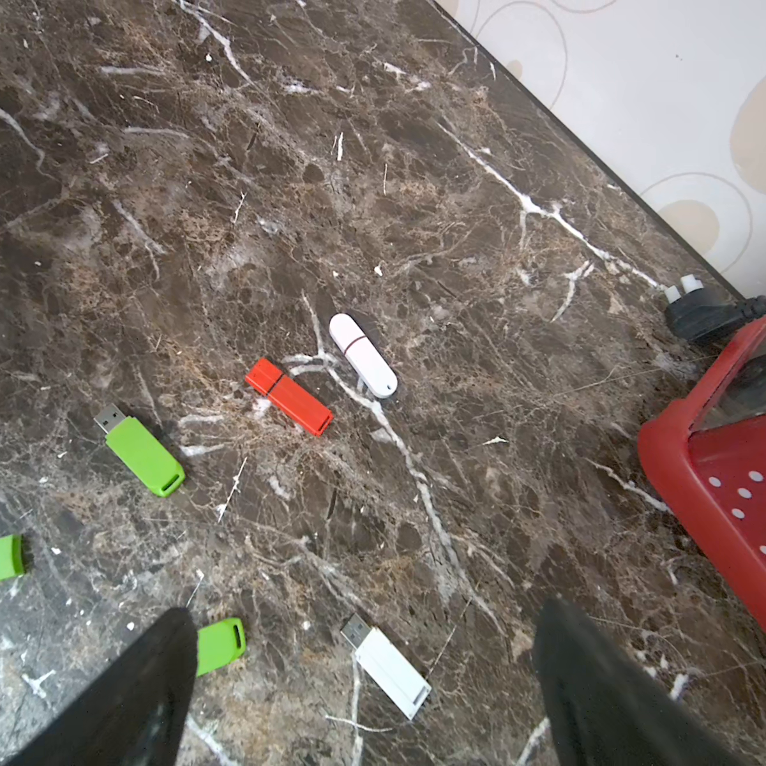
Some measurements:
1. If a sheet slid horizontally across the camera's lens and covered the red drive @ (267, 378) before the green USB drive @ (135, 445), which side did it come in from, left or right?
right
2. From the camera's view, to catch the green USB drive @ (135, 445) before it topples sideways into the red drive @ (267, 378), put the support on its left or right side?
right
